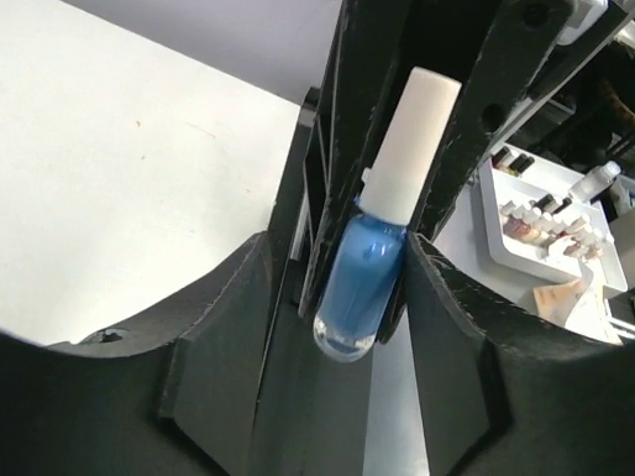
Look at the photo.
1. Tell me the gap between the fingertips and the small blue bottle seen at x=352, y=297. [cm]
about 1.7 centimetres
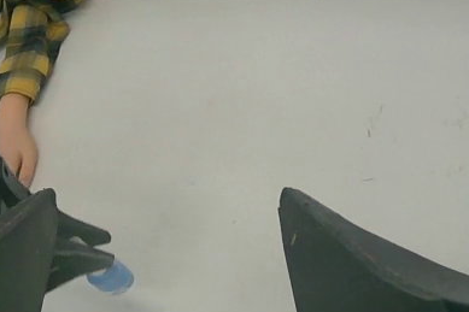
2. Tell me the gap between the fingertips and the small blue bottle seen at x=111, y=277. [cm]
about 27.1 centimetres
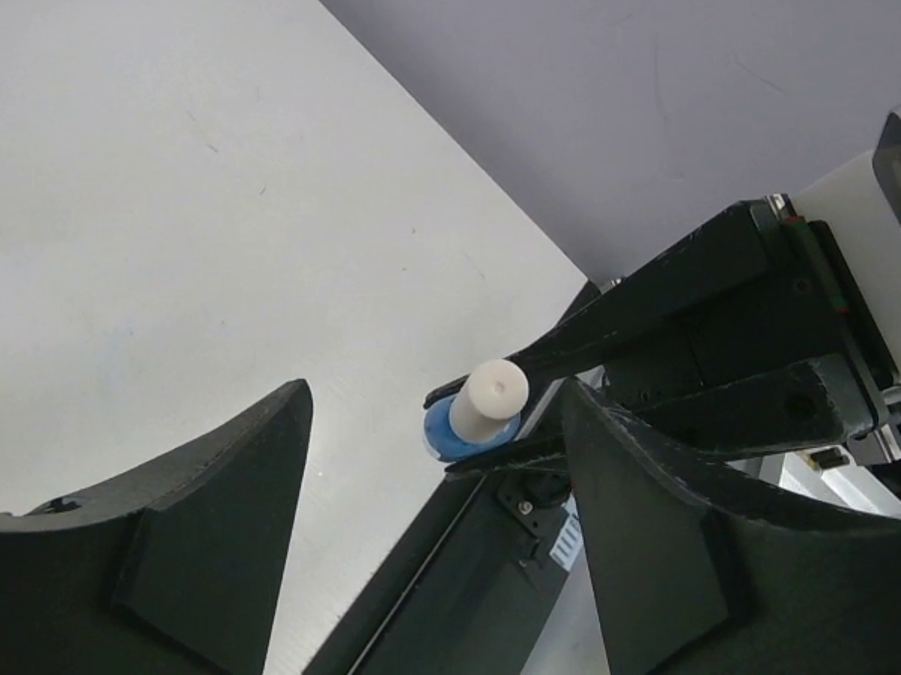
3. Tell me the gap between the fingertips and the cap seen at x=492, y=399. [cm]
about 3.7 centimetres
